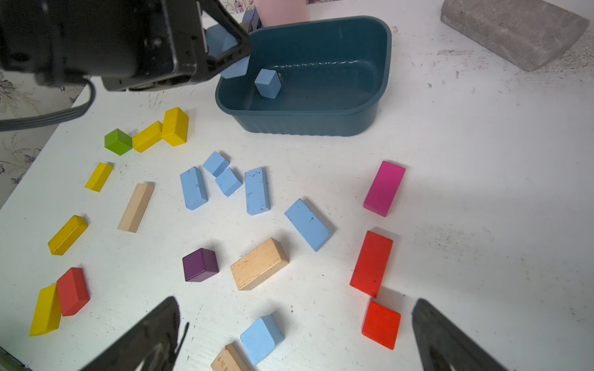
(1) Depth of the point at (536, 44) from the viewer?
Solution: 273 mm
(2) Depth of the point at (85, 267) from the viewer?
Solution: 356 mm
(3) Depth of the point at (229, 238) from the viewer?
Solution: 311 mm
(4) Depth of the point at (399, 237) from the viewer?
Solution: 257 mm
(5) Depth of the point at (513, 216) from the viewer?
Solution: 236 mm
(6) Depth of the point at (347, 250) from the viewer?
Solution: 265 mm
